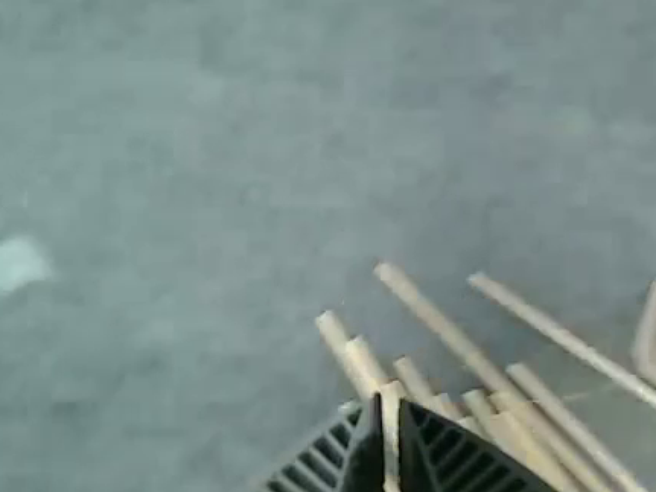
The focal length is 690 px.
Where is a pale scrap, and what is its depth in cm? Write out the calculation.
Location: (0, 259)
Edges: (2, 295), (5, 238)
Apparent size = √((5 - 2)² + (295 - 238)²) = 57 px
True size ≈ 2.3 cm
Distance = focal length · true size / apparent size = 690 · 2.3 / 57 = 27.8 cm
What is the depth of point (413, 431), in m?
0.120
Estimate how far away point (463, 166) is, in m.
0.327
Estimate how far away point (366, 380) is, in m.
0.304
